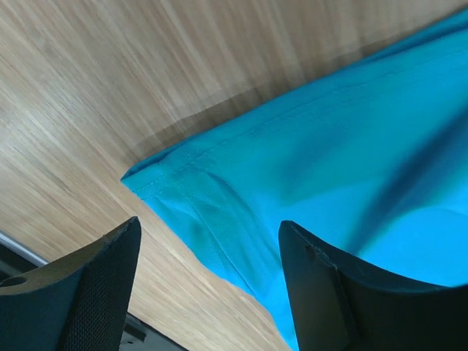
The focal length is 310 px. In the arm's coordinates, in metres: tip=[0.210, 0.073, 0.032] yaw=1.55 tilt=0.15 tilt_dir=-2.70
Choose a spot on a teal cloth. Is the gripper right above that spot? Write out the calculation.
Teal cloth: pixel (355, 156)
Going straight down, the gripper lands at: (214, 196)
Error right in the picture ~ 0.064 m
Error up in the picture ~ 0.031 m
Picture right, in the arm's axes = (cos(yaw), sin(yaw)) = (cos(1.55), sin(1.55)) = (0.021, 1.000)
Picture up, in the arm's axes = (-sin(yaw), cos(yaw)) = (-1.000, 0.021)
Move = error right * picture right + error up * picture up = 0.064 * (0.021, 1.000) + 0.031 * (-1.000, 0.021) = (-0.030, 0.065) m
Goal = tip + move = (0.210, 0.073) + (-0.030, 0.065) = (0.180, 0.138) m
Length of the move = sqrt((-0.030)**2 + 0.065**2) = 0.072 m
Lined up (within 0.02 m)? 0.072 >= 0.02, so no
